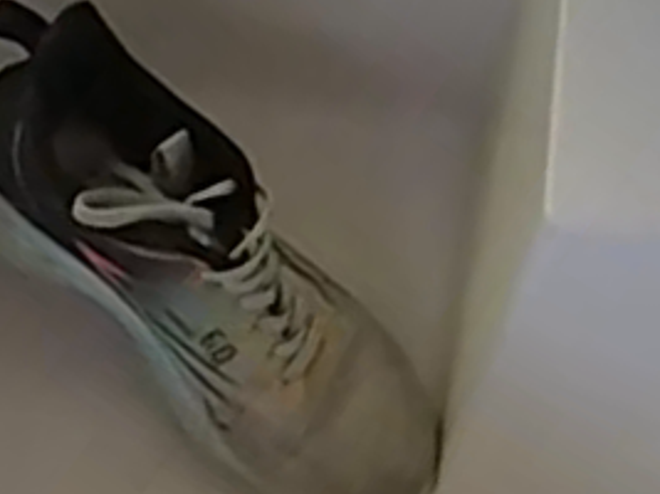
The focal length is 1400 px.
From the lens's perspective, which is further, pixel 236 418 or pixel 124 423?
pixel 124 423

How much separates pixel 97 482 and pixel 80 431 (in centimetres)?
2.8

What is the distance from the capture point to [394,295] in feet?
2.593

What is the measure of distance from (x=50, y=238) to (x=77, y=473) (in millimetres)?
149

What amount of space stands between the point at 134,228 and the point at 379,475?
0.544ft

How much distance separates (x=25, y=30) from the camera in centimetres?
57.4

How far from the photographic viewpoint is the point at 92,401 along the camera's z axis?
0.705m

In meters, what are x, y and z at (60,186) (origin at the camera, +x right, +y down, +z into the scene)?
(-0.113, -0.026, 0.599)

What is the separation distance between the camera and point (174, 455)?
0.705 metres

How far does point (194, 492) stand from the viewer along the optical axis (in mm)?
706

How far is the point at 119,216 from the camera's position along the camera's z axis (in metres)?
0.587

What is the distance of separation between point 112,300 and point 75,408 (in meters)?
0.104

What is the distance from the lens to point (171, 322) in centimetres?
60.8

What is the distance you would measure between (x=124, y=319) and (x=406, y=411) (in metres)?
0.144

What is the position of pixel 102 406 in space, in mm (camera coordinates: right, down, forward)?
(-112, 79, 705)

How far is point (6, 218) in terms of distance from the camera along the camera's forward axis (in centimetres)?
62.5

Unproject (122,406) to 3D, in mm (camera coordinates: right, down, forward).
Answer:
(-102, 79, 704)

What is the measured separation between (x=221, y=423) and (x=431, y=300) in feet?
0.611

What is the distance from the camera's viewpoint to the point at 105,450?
0.710m

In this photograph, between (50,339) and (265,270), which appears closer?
(265,270)
